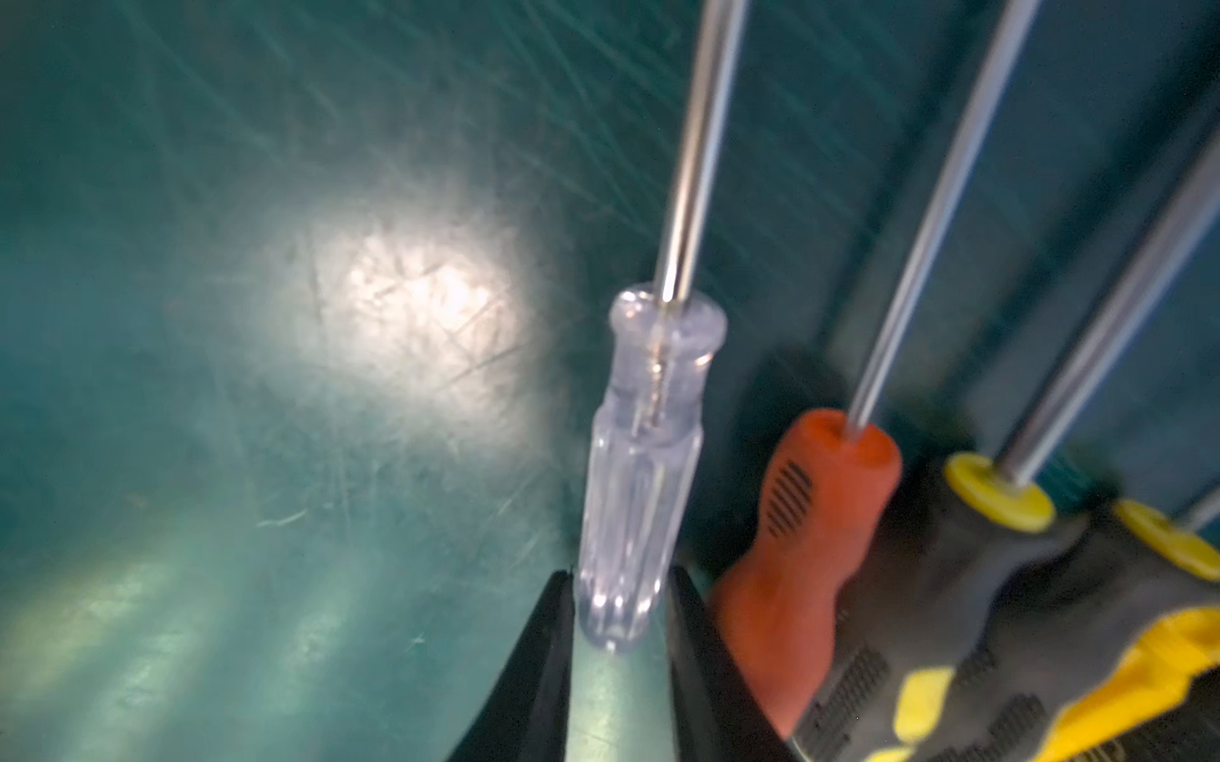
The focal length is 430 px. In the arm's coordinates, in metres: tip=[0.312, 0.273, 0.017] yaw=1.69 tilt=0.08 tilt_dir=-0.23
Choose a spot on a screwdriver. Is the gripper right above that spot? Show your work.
Screwdriver: at (832, 474)
Spot straight below the gripper: (630, 617)
Offset right in the image ≈ 0.028 m
Offset up in the image ≈ 0.047 m
Image right, in the arm's axes = (cos(yaw), sin(yaw)) = (cos(1.69), sin(1.69)) = (-0.119, 0.993)
Image up, in the arm's axes = (-sin(yaw), cos(yaw)) = (-0.993, -0.119)
Move = offset right × image right + offset up × image up = 0.028 × (-0.119, 0.993) + 0.047 × (-0.993, -0.119) = (-0.050, 0.022) m
Target = tip + move = (0.312, 0.273) + (-0.050, 0.022) = (0.262, 0.295) m
Distance to move = √((-0.050)² + 0.022²) = 0.055 m
Lined up (within 0.02 m)? 0.055 ≥ 0.02, so no
